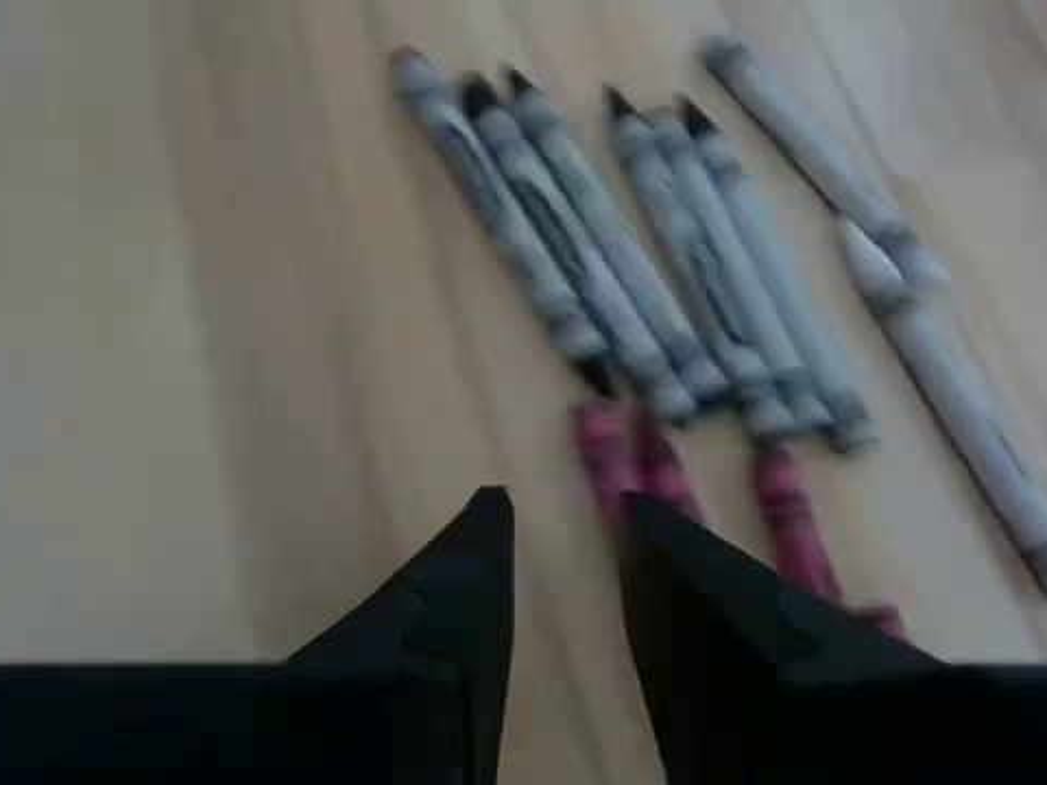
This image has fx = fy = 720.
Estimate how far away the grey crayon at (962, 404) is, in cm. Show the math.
Physical span ~ 1.1 cm
Edge pixels: (941, 418), (986, 391)
Span in the image = sqrt((986 - 941)**2 + (418 - 391)**2) = 52 px
Distance from the camera = focal length * physical span / span in the image = 720 * 1.1 / 52 = 15.2 cm
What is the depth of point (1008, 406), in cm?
15.6
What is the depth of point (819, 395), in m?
0.144
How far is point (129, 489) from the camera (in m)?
0.126
